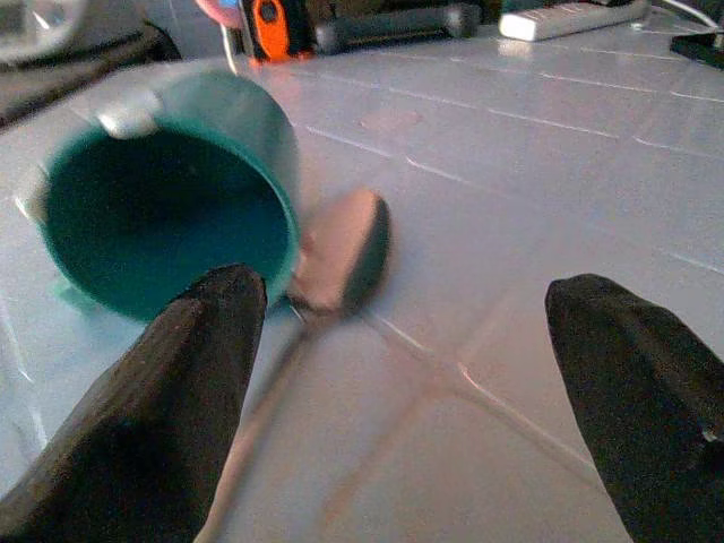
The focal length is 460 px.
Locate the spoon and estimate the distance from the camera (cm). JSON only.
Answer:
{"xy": [328, 273], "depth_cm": 17.1}

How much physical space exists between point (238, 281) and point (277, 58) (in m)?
0.543

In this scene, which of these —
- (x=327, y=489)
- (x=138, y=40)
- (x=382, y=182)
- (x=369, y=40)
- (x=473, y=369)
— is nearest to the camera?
(x=327, y=489)

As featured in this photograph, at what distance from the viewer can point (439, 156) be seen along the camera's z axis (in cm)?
28.7

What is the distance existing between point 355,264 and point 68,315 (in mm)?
126

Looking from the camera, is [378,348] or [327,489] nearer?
[327,489]

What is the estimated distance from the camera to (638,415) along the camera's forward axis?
6.9 centimetres

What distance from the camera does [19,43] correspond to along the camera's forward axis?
0.695 meters

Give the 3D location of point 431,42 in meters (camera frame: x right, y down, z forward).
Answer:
(0.089, -0.275, 0.563)

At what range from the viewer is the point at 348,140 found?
325mm

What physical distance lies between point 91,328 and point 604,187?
25.2 cm

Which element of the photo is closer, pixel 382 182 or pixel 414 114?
pixel 382 182

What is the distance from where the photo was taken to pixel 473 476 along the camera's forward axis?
0.395ft

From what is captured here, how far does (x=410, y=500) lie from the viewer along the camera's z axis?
117 millimetres

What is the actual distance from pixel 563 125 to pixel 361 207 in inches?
7.85

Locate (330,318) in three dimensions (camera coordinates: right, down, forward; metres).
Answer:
(-0.011, 0.020, 0.174)

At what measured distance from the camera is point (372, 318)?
17.3 cm

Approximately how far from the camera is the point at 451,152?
292mm
